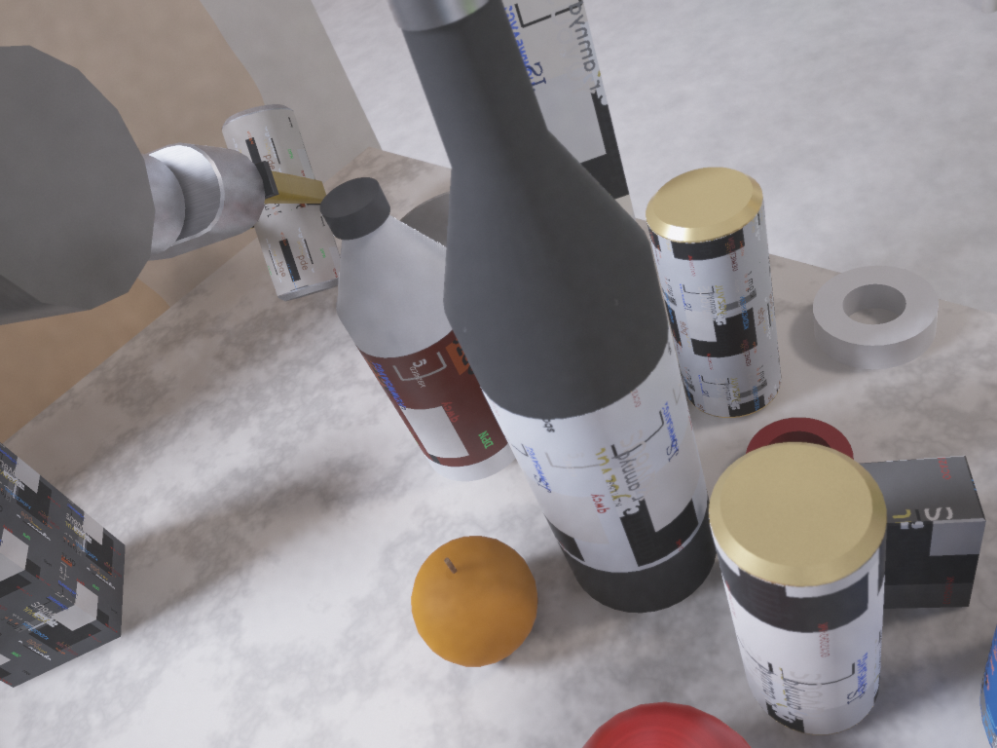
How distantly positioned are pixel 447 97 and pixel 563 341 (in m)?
0.082

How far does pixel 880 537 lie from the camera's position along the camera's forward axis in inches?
9.50

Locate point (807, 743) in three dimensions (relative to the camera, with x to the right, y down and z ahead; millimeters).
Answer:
(126, 150, 329)

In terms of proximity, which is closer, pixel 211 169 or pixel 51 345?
pixel 211 169

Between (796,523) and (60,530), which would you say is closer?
(796,523)

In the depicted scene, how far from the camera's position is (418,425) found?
1.458 feet

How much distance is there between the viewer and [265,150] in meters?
0.565

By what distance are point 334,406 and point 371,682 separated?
20.7cm

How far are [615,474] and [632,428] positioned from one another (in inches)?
0.94

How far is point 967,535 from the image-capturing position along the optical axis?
0.305 metres

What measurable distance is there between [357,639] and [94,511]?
0.251 metres

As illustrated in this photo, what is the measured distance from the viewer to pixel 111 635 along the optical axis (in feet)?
1.559

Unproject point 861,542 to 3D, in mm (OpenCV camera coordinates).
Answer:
(107, 50, 239)

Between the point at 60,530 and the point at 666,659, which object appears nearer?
the point at 666,659

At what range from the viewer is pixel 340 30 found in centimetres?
280.6

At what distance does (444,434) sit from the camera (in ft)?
1.459

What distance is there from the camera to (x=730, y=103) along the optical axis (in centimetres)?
175.3
